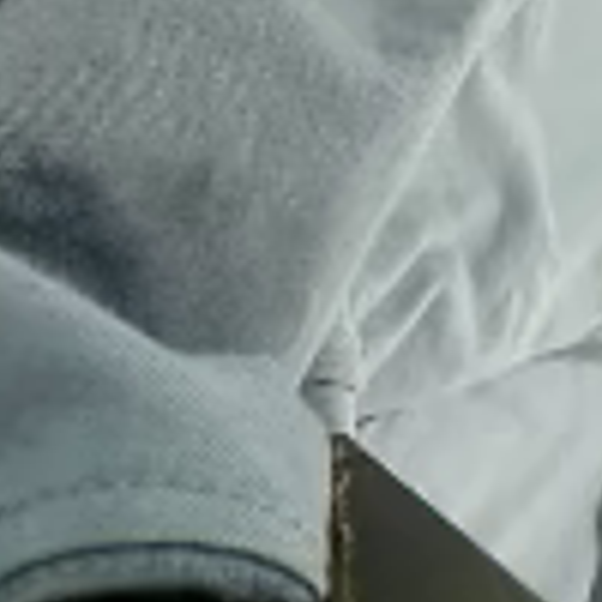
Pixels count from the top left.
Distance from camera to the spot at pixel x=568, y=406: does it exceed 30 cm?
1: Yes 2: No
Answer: 1: Yes
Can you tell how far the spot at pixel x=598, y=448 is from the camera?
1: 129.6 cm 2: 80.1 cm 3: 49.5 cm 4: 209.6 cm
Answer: 3: 49.5 cm
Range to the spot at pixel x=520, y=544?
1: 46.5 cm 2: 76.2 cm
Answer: 1: 46.5 cm
